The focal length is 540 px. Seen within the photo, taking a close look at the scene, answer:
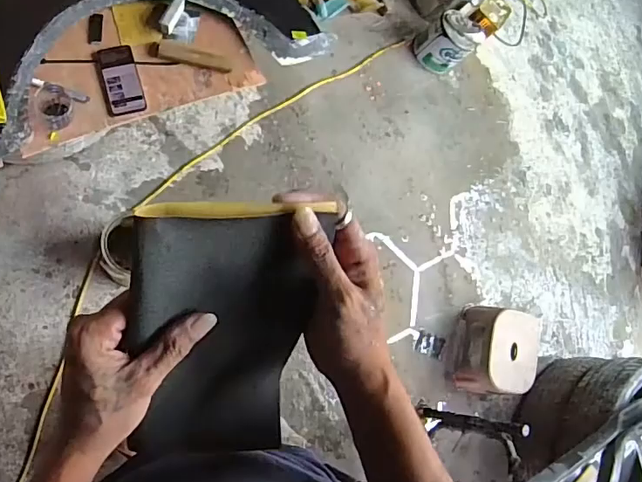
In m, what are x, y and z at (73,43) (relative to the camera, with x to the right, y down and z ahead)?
(-0.498, -0.441, 1.006)

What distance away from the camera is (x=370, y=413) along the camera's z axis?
381 millimetres

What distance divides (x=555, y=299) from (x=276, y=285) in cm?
187.3

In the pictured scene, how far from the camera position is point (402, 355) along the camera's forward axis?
1684 mm

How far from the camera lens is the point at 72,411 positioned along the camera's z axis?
31.4 cm

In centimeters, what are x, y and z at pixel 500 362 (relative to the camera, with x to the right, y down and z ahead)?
(58.7, 35.3, 160.5)

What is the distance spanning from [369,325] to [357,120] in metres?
1.475

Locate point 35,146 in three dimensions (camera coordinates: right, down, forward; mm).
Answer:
(-550, -201, 944)

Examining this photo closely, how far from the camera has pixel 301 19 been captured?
1188 mm

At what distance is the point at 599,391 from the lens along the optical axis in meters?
1.553

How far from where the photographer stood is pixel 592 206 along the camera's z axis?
87.72 inches

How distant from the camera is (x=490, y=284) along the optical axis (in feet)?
6.061

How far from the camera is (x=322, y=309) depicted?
14.27 inches

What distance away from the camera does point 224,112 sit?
62.58 inches
